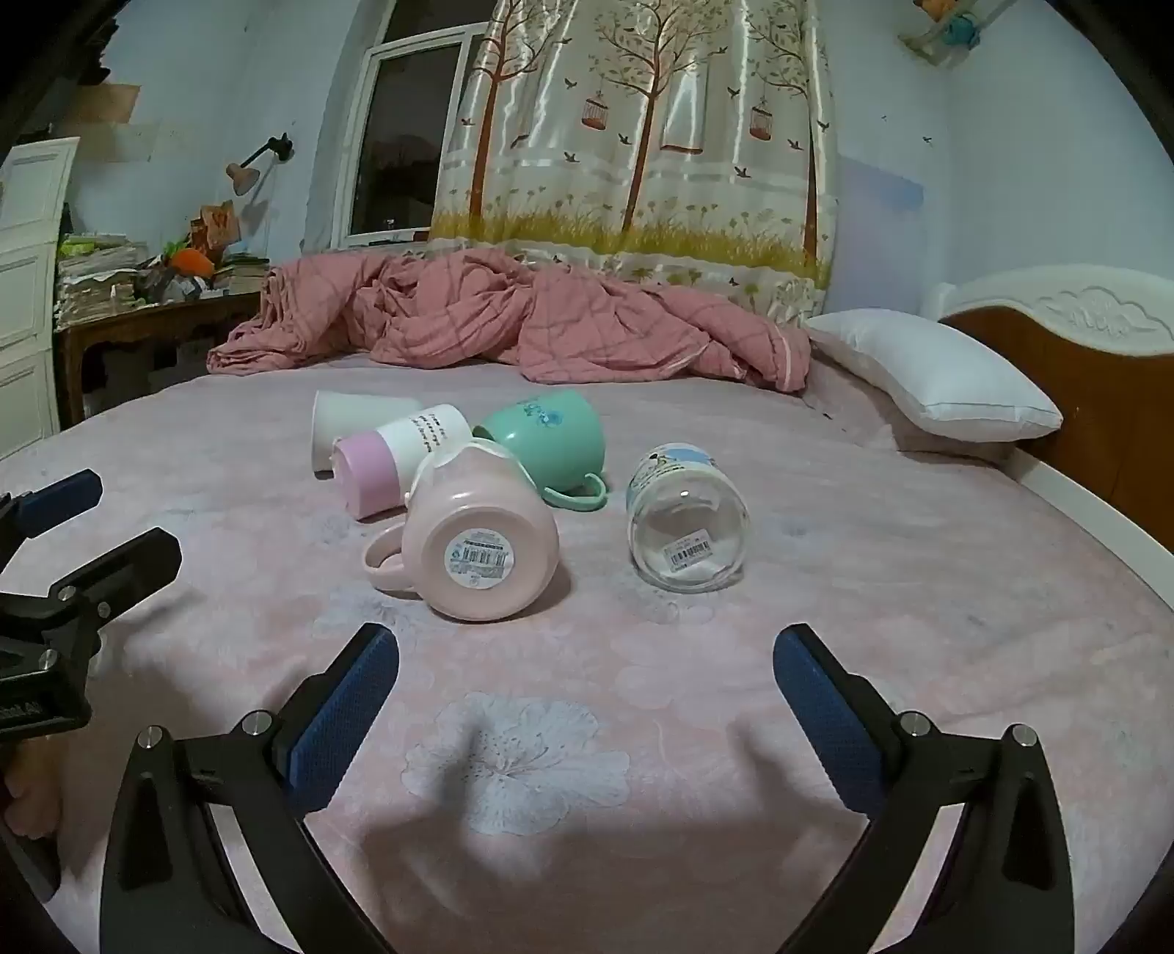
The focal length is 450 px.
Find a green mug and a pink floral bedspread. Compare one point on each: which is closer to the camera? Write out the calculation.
Green mug: at (552, 432), depth: about 36.6 cm
Pink floral bedspread: at (642, 796), depth: about 14.1 cm
Depths: 14.1 < 36.6
Answer: pink floral bedspread
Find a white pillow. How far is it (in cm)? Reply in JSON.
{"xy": [947, 382], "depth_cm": 56.5}
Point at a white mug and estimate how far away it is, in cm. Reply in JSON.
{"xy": [340, 415], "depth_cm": 36.7}
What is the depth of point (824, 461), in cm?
57.9
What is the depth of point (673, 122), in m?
0.960
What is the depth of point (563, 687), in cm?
19.6
